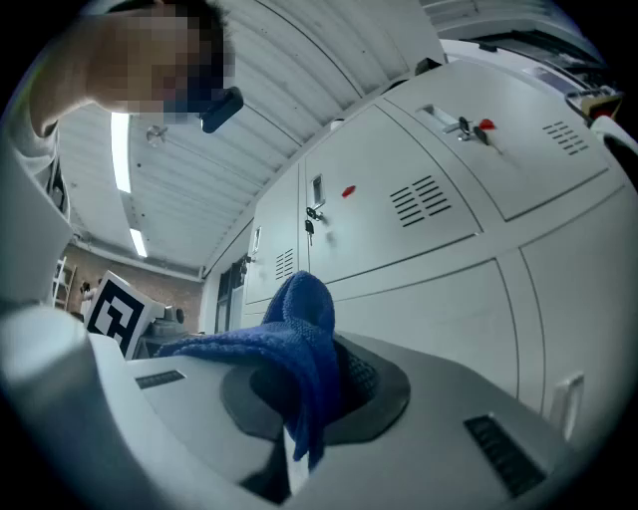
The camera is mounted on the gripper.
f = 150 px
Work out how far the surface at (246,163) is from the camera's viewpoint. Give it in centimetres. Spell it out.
one hundred forty-seven centimetres
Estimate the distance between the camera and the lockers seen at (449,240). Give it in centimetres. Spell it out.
fourteen centimetres
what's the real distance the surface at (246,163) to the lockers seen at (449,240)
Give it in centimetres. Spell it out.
one hundred ninety-three centimetres
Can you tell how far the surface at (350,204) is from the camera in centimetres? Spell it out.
twenty-six centimetres
